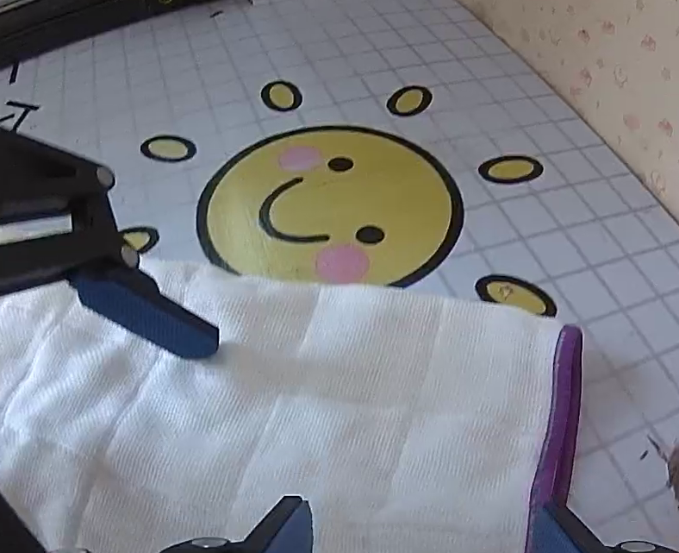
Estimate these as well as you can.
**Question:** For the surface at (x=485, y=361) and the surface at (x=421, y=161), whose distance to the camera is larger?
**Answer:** the surface at (x=421, y=161)

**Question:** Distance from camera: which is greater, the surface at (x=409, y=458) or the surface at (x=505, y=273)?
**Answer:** the surface at (x=505, y=273)

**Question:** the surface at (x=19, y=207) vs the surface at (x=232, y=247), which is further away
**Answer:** the surface at (x=232, y=247)

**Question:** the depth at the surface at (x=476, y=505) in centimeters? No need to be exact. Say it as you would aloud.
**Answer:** nineteen centimetres

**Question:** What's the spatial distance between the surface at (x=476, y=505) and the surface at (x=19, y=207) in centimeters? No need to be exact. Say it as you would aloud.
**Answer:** seventeen centimetres

